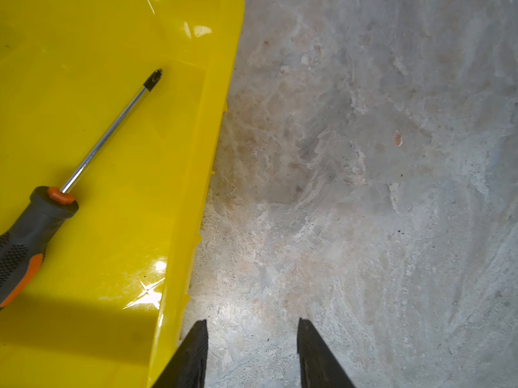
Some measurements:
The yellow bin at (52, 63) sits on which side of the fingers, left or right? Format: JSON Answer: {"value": "left"}
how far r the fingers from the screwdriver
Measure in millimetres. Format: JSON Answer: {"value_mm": 171}
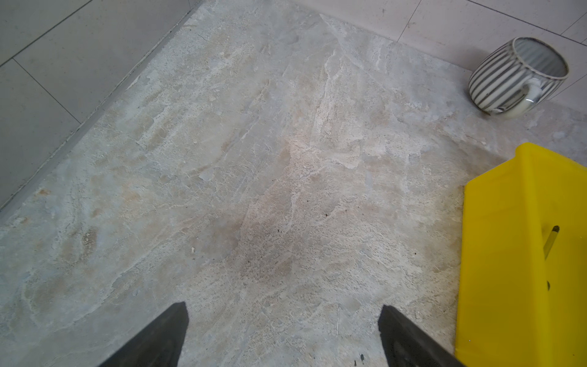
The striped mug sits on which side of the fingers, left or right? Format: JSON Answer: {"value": "right"}
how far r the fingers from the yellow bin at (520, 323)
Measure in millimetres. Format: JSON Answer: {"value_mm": 189}
